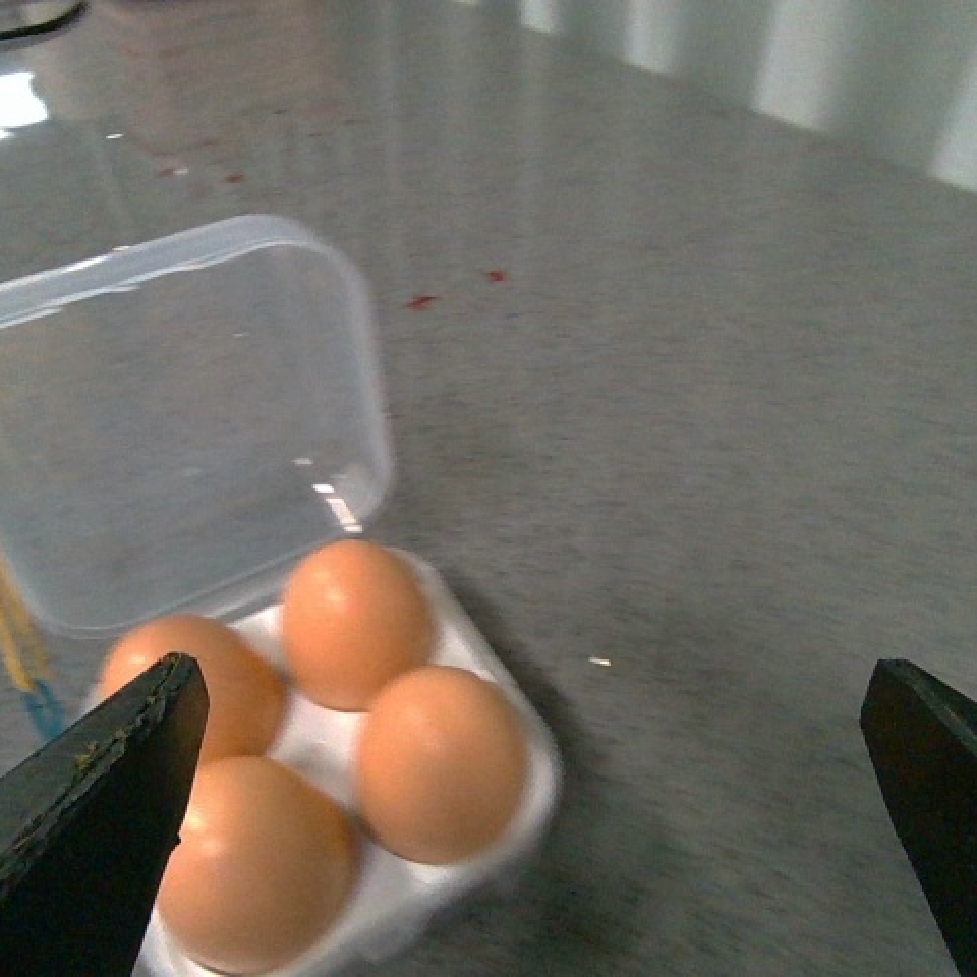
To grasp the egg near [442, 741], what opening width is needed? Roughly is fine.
about 4 centimetres
